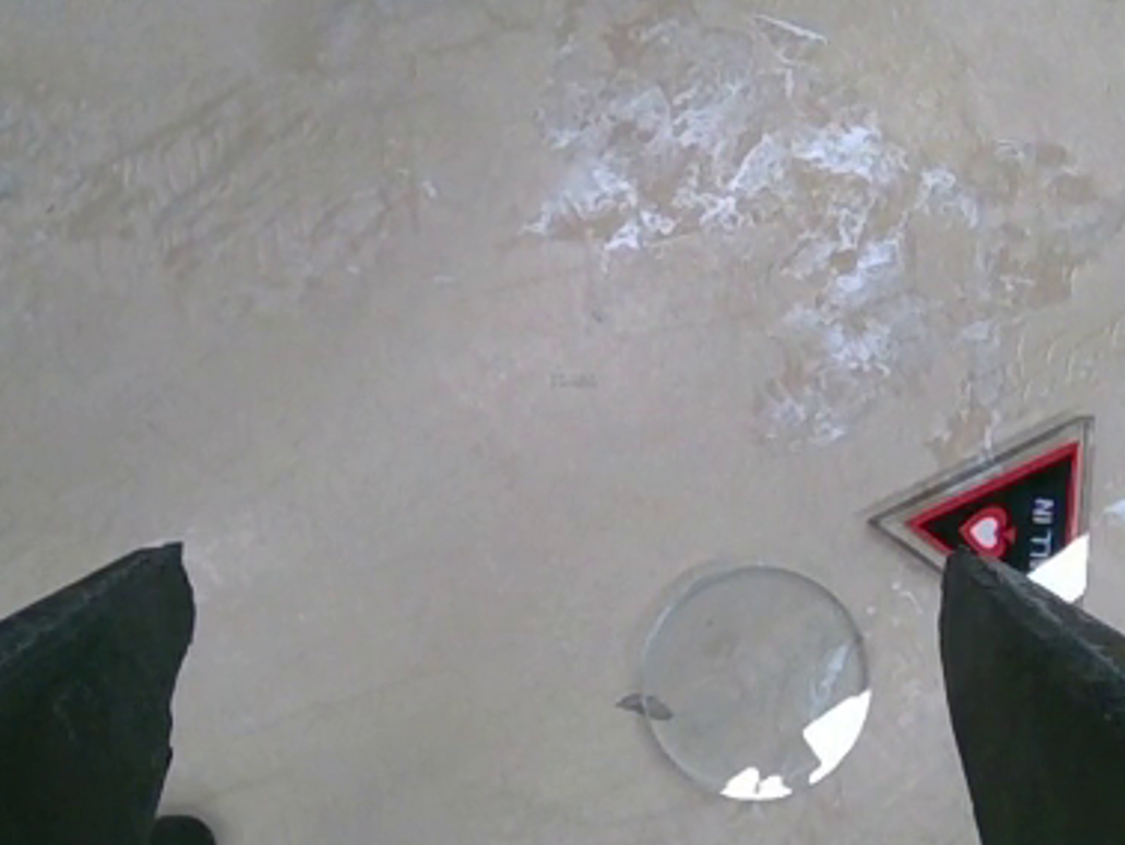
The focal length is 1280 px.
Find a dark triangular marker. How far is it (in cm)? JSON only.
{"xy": [1004, 504], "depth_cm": 36.1}
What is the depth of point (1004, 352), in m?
0.371
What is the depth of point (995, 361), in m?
0.370
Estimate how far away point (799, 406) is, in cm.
36.2
